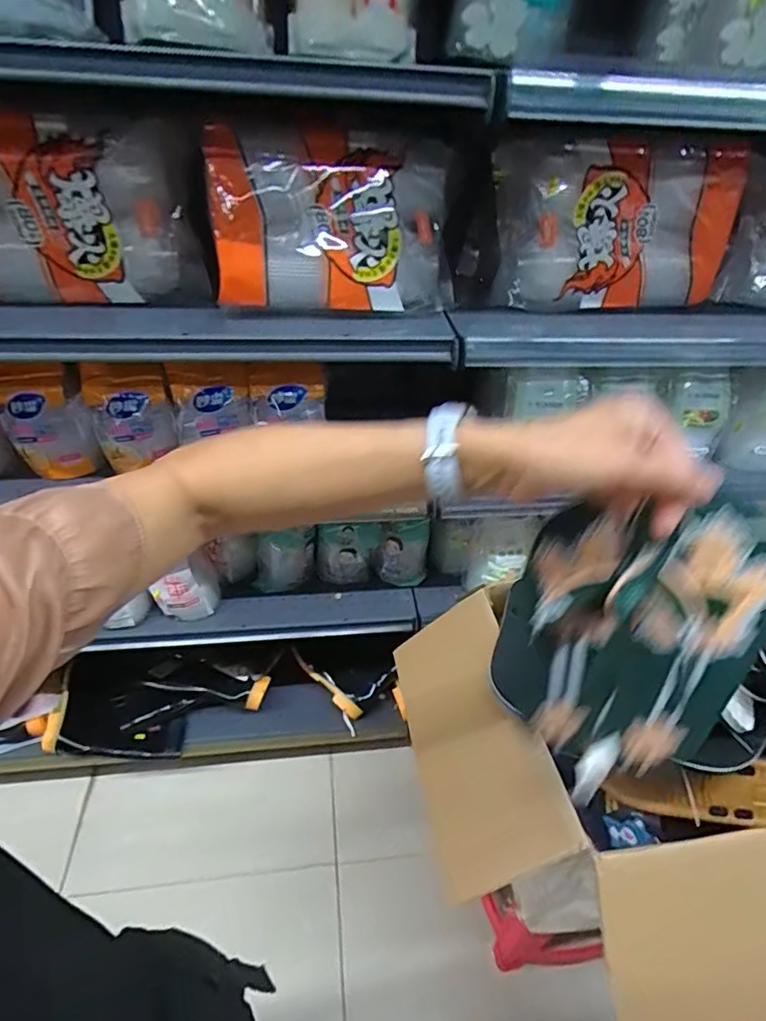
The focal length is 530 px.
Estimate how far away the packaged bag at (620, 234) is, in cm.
77.4
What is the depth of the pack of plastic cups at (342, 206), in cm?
70.9
